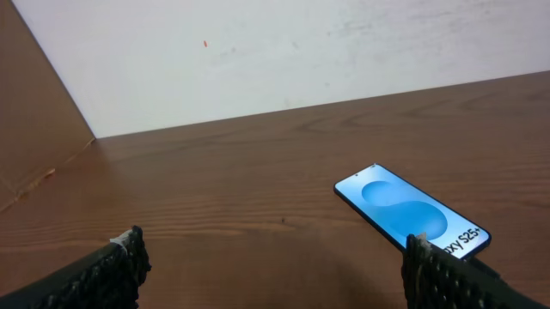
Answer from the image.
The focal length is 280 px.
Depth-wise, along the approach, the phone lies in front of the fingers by 17 centimetres.
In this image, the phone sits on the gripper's right.
